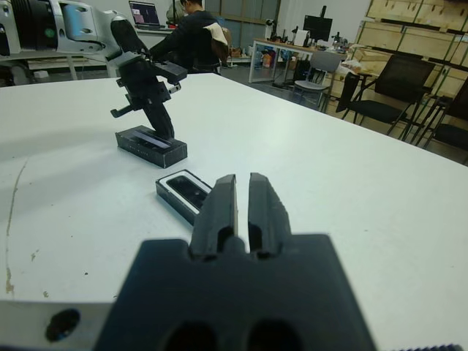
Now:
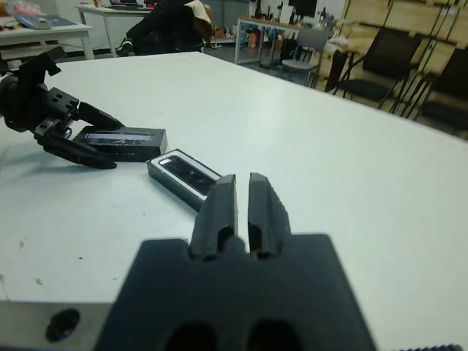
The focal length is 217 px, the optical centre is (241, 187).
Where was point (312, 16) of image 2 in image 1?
[326, 40]
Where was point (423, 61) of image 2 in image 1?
[437, 85]
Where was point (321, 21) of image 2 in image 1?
[334, 45]
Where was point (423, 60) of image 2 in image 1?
[437, 84]
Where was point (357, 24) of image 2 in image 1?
[370, 48]
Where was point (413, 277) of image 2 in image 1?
[412, 313]
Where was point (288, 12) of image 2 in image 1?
[302, 35]
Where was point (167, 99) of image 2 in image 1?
[180, 118]
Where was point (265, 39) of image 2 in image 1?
[280, 60]
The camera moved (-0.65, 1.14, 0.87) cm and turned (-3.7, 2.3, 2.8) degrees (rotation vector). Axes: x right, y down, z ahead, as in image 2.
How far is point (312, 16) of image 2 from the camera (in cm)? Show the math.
In image 1: (326, 40)
Lens distortion: small
With the camera's turn undone = (326, 40) rotated by (3.7, -2.3, -2.8) degrees = (312, 17)
Shift in y = 17 - 16 = 1 px, too small to triangulate
Depth by eye: about 338.7 cm
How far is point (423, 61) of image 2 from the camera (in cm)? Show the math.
In image 1: (437, 85)
Lens distortion: too large to triangulate
Depth by eye: about 235.3 cm
